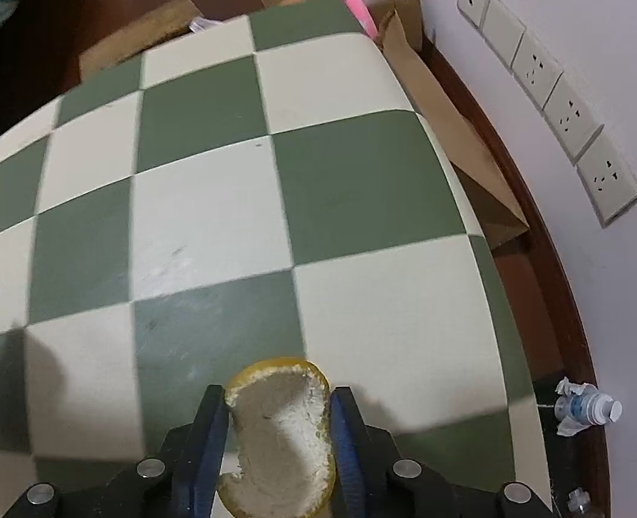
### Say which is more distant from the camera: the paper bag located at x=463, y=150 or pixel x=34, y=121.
paper bag located at x=463, y=150

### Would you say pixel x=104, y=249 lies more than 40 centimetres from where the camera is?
no

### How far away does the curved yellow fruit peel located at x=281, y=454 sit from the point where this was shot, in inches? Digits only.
4.1

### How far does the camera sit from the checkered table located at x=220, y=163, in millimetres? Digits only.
182

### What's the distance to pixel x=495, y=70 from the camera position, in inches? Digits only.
20.0

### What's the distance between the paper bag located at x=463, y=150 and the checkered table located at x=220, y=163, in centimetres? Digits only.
38.5

